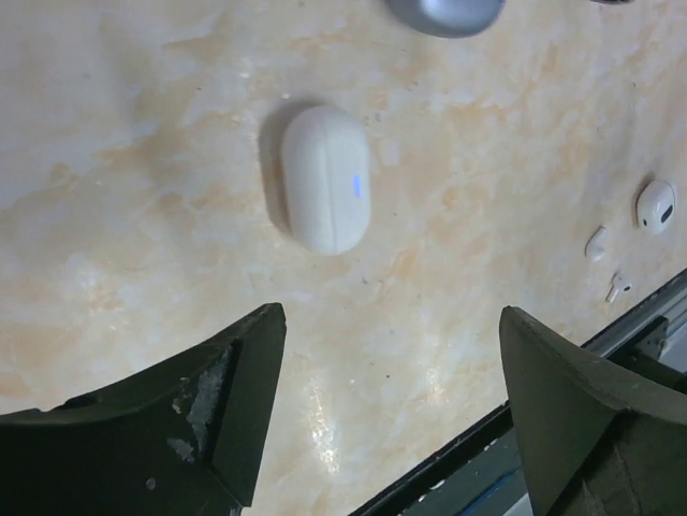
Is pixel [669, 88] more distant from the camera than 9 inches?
yep
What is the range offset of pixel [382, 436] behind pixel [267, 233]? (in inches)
3.9 inches
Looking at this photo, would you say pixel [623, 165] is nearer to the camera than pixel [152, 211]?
nope
